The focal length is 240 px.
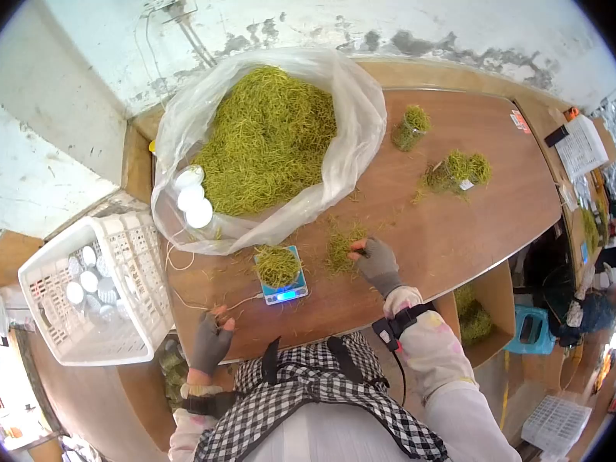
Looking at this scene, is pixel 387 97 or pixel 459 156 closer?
pixel 459 156

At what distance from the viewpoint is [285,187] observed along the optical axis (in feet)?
1.973

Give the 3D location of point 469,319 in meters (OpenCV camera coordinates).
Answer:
(1.038, 0.558, 1.180)

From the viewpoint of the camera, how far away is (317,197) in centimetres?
53.0

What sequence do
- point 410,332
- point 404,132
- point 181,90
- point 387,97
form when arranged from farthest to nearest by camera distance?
1. point 387,97
2. point 404,132
3. point 181,90
4. point 410,332

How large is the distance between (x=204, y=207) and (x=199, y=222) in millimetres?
44

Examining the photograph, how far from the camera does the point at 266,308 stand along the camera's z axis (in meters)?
0.553

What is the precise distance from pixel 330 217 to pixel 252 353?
40.7 cm

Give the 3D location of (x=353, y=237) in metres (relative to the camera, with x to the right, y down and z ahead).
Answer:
(0.117, 0.016, 0.603)

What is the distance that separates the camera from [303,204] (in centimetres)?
51.3

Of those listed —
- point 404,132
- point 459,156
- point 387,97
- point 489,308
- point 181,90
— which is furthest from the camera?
point 489,308

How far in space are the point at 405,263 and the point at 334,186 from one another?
0.290m

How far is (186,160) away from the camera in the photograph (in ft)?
2.013

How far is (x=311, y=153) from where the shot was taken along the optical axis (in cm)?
63.0

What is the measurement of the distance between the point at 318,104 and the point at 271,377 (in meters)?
0.654

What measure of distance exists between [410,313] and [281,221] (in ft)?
1.056

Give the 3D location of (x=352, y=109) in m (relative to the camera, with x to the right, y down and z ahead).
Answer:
(0.120, -0.323, 0.563)

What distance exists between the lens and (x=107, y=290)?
2.059ft

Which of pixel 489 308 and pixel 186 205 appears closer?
pixel 186 205

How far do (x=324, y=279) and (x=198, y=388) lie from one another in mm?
383

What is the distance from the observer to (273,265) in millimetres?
432

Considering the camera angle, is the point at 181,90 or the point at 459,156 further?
the point at 459,156

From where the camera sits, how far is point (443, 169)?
0.565 m
